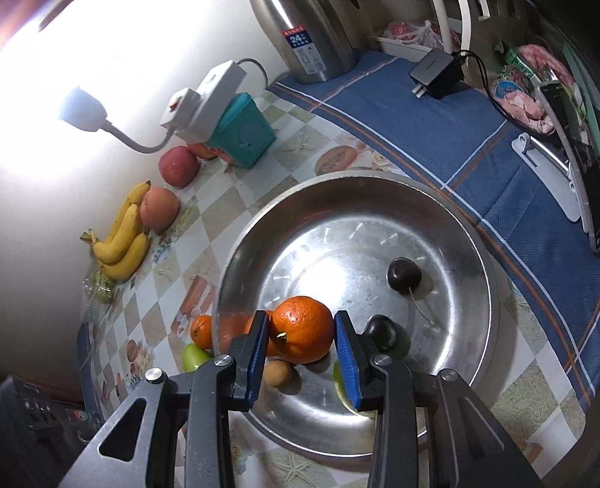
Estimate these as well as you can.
measured depth of point (356, 261) = 19.2 cm
point (447, 190) z distance from camera = 17.1 cm
farther from viewpoint point (204, 223) vs point (315, 395) = point (204, 223)
camera range to point (489, 282) = 11.0 cm
straight-line distance point (315, 395) to point (195, 99) = 31.4 cm
camera-to-point (384, 393) distance = 6.0 cm
camera-to-point (195, 99) distance = 18.7 cm
